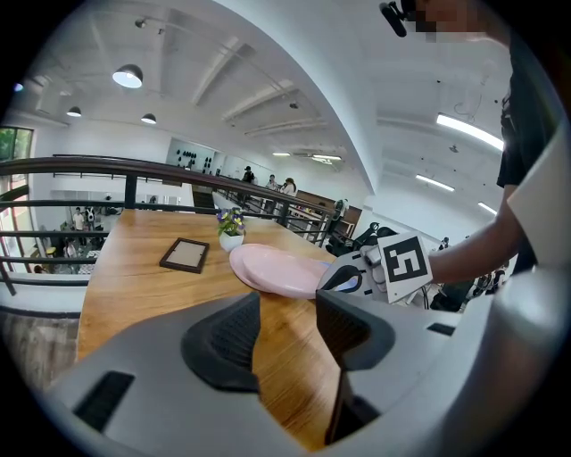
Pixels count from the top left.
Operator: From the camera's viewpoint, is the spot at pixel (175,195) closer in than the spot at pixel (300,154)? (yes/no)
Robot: Yes
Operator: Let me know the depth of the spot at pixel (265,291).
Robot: 1.1 ft
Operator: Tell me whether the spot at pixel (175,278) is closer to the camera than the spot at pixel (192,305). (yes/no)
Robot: No
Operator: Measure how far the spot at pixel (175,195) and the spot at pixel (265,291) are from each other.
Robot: 16.2 ft
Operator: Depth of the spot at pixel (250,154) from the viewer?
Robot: 17.7 ft
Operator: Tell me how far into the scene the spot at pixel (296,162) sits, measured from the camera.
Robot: 19.0 ft
